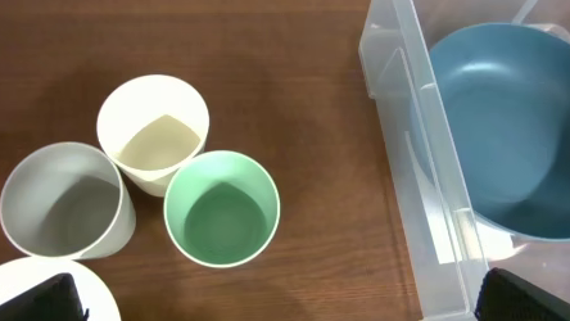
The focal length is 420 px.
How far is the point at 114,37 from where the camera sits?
41.0cm

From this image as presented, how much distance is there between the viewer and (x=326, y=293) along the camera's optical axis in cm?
34.5

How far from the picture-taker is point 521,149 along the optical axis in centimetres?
39.8

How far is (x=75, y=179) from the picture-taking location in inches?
12.53

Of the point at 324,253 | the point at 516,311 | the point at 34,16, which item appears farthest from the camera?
the point at 34,16

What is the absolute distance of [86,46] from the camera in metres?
0.40

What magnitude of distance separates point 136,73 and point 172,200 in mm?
170

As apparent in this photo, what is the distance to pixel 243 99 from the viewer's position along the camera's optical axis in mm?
400

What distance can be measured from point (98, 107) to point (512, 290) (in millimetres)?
378

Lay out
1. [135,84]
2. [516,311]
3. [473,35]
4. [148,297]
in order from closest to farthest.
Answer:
[516,311] → [135,84] → [148,297] → [473,35]

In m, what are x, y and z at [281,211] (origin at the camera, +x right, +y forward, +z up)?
(-0.003, 0.365, -0.044)

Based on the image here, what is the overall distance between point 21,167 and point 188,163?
10.7 centimetres

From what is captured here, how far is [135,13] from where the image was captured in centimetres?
42.3

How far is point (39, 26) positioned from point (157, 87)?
0.19 m

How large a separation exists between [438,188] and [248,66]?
0.762 ft

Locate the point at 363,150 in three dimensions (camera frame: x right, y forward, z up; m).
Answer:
(0.074, 0.393, 0.009)

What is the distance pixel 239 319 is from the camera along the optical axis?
33.2cm

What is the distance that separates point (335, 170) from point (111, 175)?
0.625ft

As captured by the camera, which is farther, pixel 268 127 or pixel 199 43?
pixel 199 43

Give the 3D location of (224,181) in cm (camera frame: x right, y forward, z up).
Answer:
(-4.8, 33.2, -1.7)

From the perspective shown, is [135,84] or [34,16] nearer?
[135,84]

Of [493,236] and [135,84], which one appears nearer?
[135,84]

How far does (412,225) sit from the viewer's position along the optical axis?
0.36m
